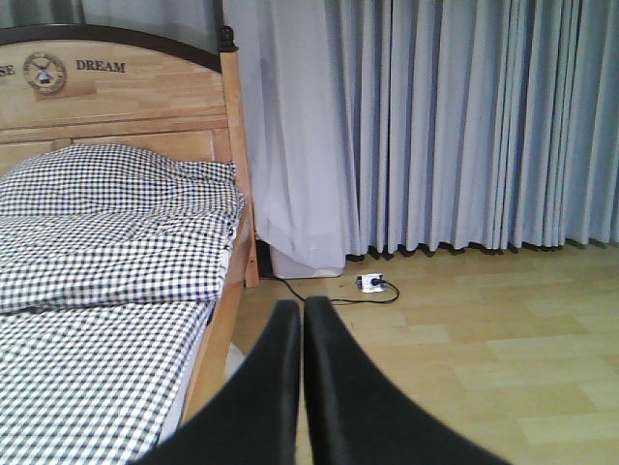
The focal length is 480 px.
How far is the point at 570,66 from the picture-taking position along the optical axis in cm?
213.1

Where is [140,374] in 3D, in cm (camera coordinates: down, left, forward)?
(30.0, 29.4, 89.0)

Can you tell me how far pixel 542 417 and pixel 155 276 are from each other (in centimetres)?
114.5

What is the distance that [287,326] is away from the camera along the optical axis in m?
0.100

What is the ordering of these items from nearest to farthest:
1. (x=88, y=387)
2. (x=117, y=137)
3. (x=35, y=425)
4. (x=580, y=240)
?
1. (x=35, y=425)
2. (x=88, y=387)
3. (x=117, y=137)
4. (x=580, y=240)

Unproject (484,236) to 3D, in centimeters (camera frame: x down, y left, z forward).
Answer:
(12.6, -91.1, 239.4)

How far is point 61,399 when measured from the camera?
0.834m

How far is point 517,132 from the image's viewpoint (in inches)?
87.74

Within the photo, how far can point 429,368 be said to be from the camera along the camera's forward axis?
1.612 m

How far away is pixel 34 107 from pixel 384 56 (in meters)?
1.470

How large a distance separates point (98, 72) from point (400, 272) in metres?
1.568

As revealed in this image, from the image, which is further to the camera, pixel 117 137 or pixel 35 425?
pixel 117 137

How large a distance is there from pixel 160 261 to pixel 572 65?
6.434 feet

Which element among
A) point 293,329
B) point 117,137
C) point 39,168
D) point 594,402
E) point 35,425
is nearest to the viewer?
point 293,329

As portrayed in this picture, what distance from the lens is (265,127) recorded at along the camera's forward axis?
2.120 metres

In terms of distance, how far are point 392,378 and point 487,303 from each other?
63.7cm

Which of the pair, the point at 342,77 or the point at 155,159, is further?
the point at 342,77

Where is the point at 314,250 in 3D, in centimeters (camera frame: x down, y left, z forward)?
(17.9, -6.7, 219.3)

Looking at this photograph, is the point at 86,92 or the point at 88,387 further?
the point at 86,92

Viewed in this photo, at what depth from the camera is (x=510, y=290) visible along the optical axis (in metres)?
2.069

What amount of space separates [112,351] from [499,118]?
190.9 centimetres

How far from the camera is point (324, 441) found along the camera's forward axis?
0.241ft

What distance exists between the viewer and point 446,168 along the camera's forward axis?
90.06 inches
